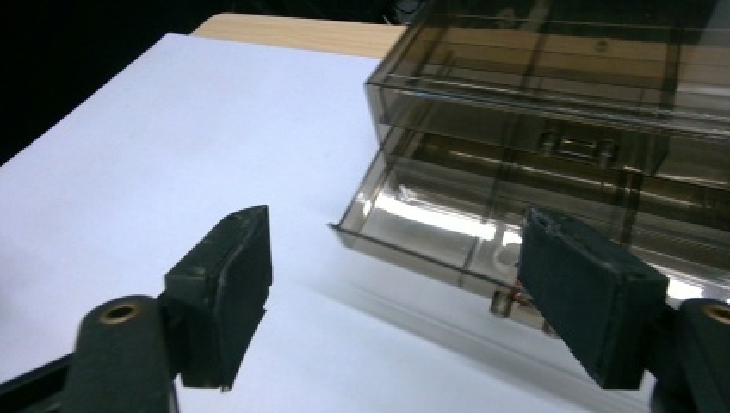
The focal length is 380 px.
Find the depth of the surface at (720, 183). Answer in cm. 16.7 centimetres
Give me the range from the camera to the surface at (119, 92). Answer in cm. 48.9 centimetres
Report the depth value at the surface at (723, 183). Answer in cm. 16.6 centimetres
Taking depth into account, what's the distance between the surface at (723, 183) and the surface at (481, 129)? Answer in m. 0.109 metres
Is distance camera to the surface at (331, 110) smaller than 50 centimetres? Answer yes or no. yes
